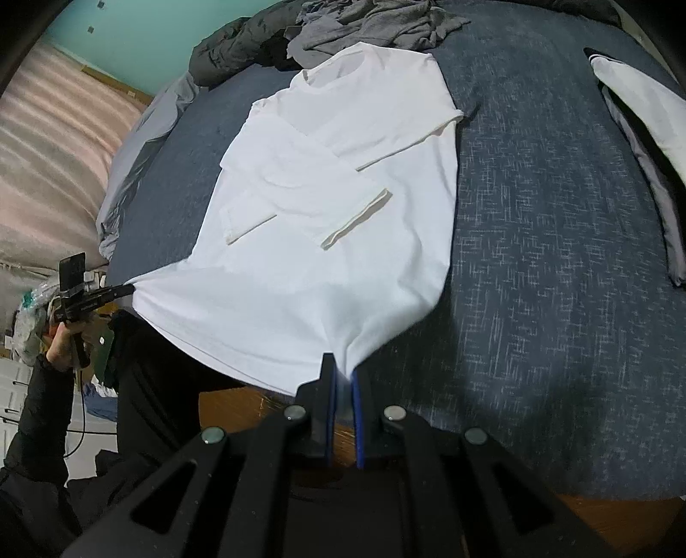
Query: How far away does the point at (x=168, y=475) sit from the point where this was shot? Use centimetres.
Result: Approx. 4.4 cm.
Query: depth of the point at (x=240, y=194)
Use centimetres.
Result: Approx. 44.1 cm.
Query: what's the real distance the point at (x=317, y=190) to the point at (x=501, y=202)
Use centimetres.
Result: Approx. 23.9 cm.
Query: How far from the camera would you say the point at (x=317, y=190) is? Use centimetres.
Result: Approx. 34.7 cm.
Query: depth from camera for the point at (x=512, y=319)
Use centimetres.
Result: Approx. 19.3 cm.
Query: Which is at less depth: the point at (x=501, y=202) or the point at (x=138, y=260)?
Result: The point at (x=501, y=202).
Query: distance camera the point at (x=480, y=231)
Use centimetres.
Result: Approx. 23.0 cm.
